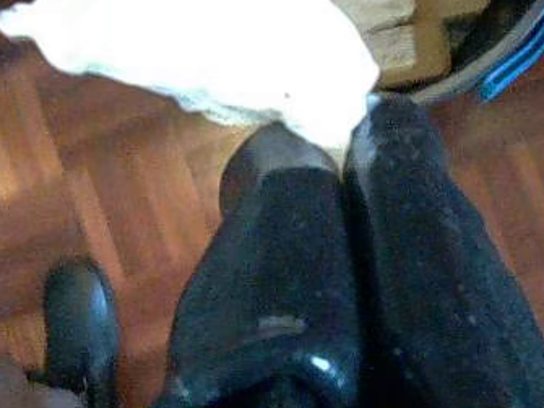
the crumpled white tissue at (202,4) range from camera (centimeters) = 9.0
